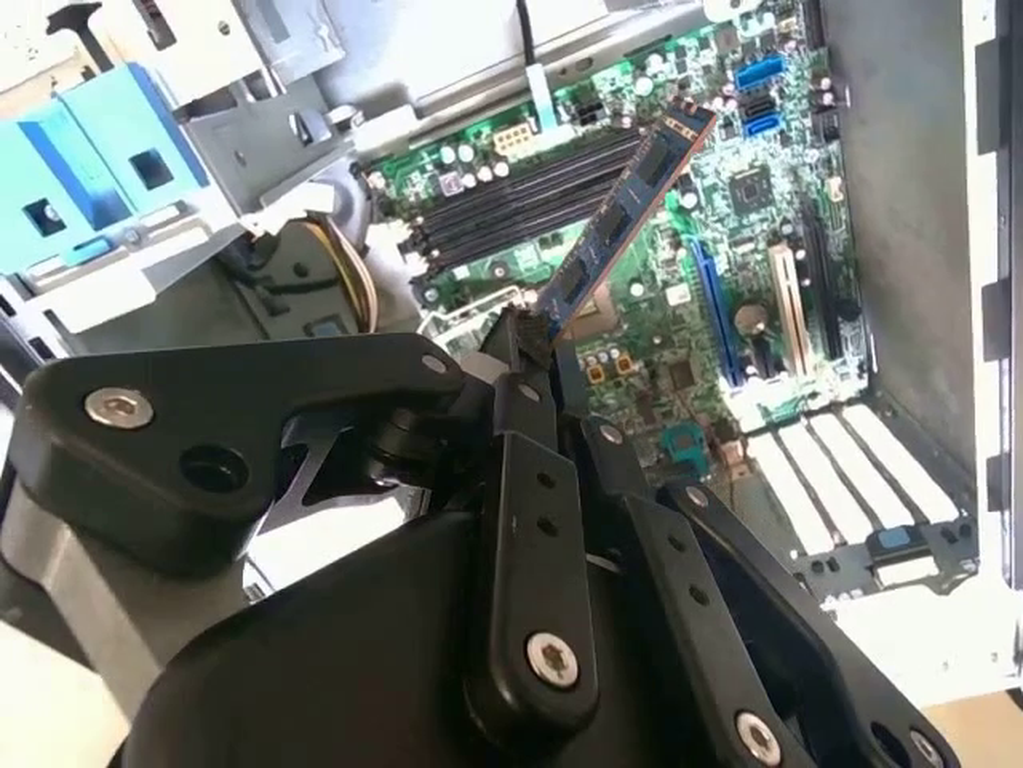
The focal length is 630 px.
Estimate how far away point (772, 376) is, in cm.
39.5
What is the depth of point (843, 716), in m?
0.077
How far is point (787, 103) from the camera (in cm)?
32.5
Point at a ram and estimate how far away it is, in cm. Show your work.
Location: (632, 210)
Opposite edges: (549, 317), (691, 114)
Size in the image = sqrt((691 - 549)^2 + (317 - 114)^2) = 248 px
Real size: about 5.7 cm
Depth = focal length * real size / size in the image = 630 * 5.7 / 248 = 14.5 cm
